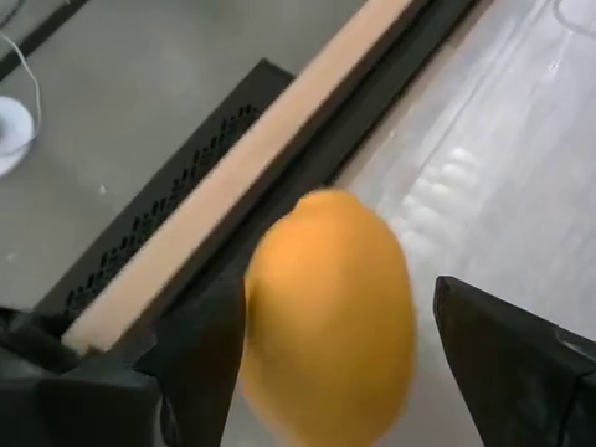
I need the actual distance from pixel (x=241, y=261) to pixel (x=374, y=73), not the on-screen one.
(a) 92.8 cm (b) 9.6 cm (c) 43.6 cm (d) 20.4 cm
b
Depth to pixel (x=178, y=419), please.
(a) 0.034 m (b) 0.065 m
b
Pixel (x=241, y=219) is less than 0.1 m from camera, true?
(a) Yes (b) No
b
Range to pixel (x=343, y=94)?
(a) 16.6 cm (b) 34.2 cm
a
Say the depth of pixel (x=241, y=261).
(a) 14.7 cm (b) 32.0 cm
a
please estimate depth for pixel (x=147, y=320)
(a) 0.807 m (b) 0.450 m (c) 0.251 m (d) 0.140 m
d
